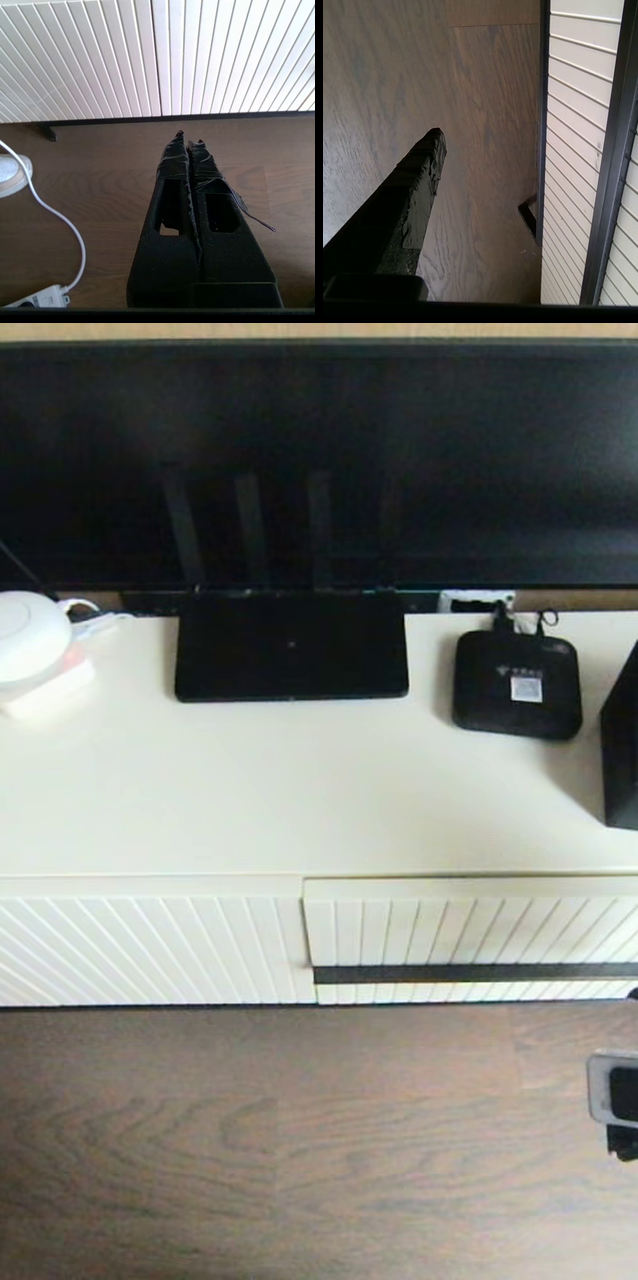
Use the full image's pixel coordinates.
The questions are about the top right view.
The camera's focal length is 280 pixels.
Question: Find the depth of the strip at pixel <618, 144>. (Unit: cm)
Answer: approx. 18.1cm

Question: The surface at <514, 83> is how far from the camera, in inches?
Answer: approx. 17.1in

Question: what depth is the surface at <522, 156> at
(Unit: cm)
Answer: approx. 50.5cm

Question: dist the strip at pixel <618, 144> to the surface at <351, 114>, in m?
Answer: approx. 0.350m

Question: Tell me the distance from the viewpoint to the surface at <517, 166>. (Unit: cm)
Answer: approx. 51.2cm

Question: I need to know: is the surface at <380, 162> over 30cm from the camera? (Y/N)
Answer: Y

